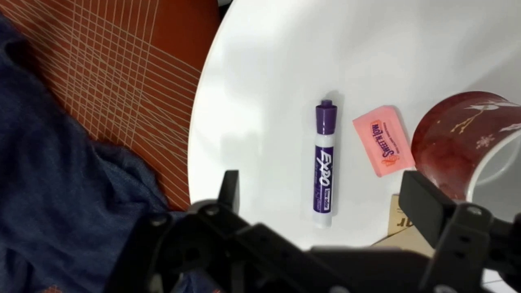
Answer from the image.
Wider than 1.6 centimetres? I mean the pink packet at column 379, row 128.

Yep

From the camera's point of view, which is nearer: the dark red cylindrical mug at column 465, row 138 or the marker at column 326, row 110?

dark red cylindrical mug

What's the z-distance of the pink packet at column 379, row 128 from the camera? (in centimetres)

26.2

